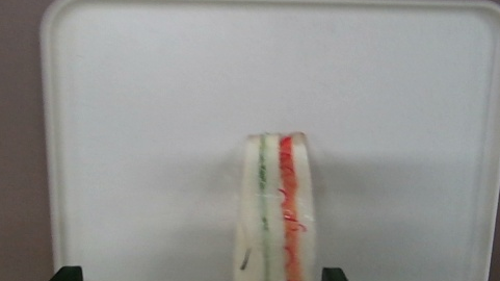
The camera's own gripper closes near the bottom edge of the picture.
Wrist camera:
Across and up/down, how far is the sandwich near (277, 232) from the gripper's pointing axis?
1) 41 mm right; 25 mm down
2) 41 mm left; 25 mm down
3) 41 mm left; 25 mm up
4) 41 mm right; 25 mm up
1
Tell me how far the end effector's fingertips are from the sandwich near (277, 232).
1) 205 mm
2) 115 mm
2
